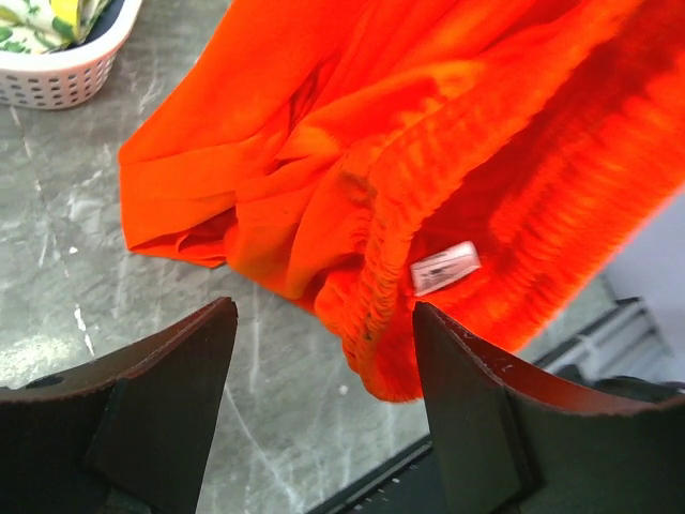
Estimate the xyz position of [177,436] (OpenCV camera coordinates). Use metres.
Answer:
(-0.039, 0.042, 0.098)

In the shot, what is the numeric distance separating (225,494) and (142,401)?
27.7 centimetres

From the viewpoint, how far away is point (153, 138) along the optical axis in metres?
0.247

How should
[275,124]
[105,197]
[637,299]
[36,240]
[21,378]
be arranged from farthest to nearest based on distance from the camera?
[637,299]
[105,197]
[36,240]
[21,378]
[275,124]

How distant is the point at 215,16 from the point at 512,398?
48.0 cm

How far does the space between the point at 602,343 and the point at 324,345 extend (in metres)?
0.391

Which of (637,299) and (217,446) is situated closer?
(217,446)

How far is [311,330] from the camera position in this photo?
0.375 m

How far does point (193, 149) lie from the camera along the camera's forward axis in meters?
0.241

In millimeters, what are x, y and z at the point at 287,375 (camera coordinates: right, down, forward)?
(-46, 98, 355)

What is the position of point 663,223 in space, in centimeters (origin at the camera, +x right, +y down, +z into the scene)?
(42.7, -4.8, 54.9)

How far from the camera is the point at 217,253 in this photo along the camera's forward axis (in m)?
0.341

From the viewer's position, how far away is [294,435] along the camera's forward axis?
344 millimetres

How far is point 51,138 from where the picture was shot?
328mm

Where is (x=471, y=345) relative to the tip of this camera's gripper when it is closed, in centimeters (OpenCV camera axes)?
(3.7, 0.3, -5.0)

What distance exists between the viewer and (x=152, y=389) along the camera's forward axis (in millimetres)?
85

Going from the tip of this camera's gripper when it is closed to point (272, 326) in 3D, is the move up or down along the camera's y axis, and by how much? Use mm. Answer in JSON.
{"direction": "down", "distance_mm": 39}

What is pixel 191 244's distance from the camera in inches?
13.23

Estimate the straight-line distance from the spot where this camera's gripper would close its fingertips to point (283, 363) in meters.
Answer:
0.224

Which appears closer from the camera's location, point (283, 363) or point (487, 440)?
point (487, 440)

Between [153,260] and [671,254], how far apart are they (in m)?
0.630

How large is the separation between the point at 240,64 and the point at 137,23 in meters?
0.273

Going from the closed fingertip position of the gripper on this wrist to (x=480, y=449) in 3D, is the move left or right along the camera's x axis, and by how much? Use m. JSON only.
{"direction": "right", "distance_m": 0.032}

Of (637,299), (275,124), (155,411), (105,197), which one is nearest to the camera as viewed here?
(155,411)

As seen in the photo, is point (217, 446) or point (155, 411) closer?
point (155, 411)

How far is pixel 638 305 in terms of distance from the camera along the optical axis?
0.597 meters

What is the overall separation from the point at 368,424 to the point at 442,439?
28.6 centimetres
